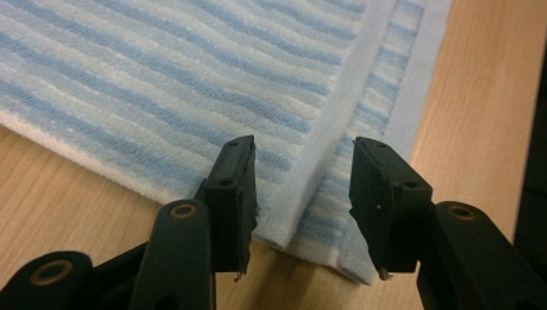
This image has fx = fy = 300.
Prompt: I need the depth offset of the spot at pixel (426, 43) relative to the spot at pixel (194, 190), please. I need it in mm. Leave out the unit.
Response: 40

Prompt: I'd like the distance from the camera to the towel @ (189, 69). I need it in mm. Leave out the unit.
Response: 154

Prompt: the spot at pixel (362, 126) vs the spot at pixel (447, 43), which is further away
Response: spot at pixel (447, 43)

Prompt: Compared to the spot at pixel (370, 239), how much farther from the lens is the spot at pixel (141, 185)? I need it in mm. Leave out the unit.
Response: 46

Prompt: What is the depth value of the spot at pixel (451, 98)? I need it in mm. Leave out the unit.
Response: 168

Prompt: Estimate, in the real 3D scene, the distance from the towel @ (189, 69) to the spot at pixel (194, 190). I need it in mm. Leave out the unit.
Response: 63

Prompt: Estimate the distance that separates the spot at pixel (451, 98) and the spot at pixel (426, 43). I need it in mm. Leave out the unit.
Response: 35

